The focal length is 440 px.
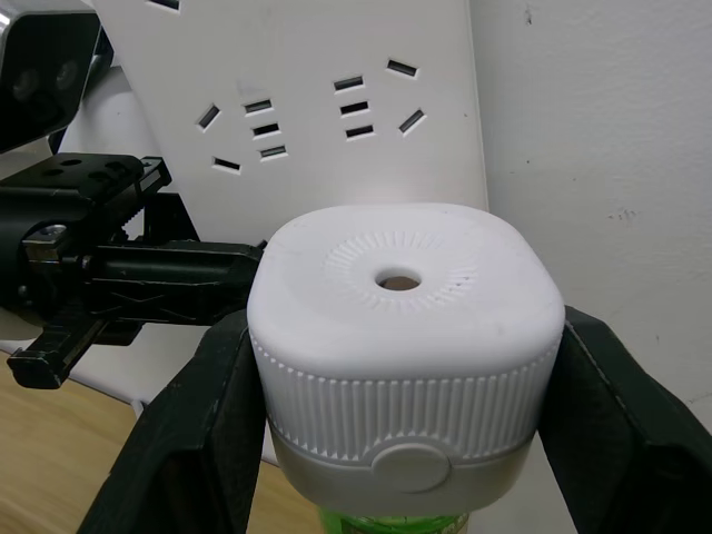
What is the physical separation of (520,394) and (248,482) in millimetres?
48

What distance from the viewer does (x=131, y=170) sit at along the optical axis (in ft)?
0.47

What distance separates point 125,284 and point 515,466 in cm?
10.9

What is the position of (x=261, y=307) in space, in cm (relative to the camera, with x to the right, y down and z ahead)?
(-1.7, 0.7, 7.5)

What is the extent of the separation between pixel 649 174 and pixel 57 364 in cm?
19.7

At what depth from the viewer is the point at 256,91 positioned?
119 millimetres

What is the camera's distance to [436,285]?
0.08 meters

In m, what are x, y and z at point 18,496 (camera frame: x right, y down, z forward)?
(-0.271, 0.182, 0.342)

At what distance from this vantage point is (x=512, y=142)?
163mm

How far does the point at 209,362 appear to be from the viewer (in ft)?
0.23

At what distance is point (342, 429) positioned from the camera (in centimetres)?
7.0

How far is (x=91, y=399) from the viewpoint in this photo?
1.368 ft

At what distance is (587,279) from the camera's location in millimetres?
186

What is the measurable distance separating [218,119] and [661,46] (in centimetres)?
13.8

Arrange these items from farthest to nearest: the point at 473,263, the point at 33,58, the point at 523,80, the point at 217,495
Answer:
the point at 523,80, the point at 33,58, the point at 473,263, the point at 217,495

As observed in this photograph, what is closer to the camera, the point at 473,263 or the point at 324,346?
the point at 324,346

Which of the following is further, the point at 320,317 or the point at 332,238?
the point at 332,238

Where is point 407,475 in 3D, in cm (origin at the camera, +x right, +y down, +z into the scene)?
(0.9, 3.6, 7.4)

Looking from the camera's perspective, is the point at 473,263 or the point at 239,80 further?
the point at 239,80

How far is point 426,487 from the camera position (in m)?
0.08

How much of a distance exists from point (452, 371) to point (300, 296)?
0.094 ft

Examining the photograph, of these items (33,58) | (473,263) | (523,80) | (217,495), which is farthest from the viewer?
(523,80)

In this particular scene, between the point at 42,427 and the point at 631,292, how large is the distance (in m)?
0.48
